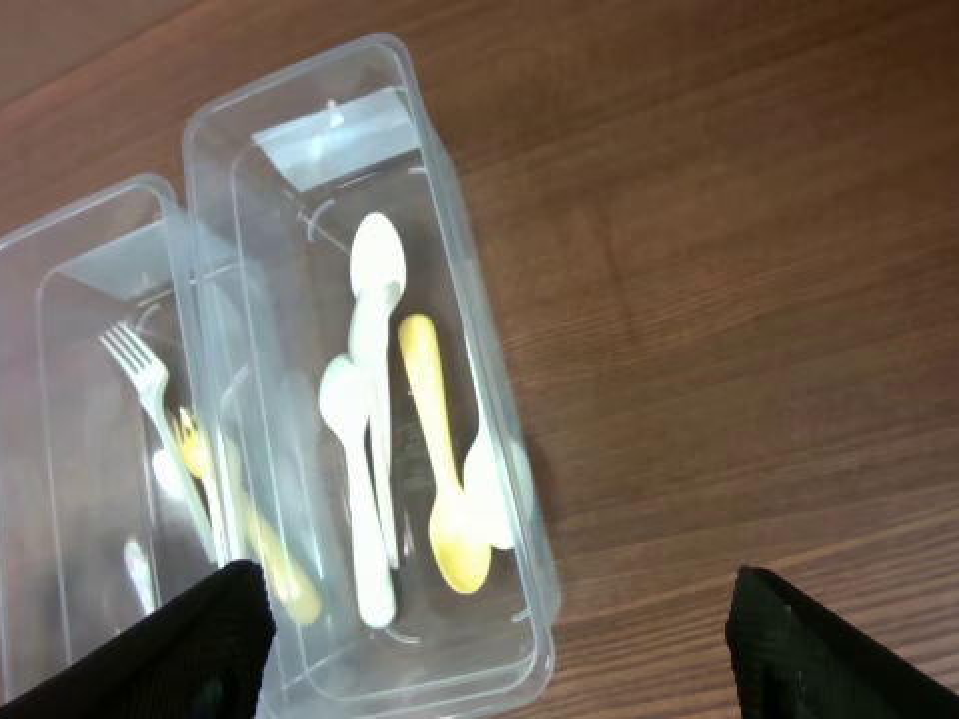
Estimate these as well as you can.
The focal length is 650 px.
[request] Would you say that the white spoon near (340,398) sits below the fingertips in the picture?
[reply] no
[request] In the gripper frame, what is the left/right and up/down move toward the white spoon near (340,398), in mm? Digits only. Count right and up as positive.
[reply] -96, -113
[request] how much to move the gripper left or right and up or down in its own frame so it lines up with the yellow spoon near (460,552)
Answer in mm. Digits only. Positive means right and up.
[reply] -21, -168
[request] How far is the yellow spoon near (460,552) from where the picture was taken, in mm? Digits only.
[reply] 347
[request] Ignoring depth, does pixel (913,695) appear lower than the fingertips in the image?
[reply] yes
